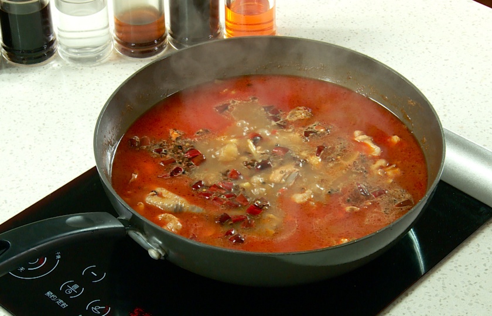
Report the depth value at the chicken piece at [170, 202].
Answer:
30.8in
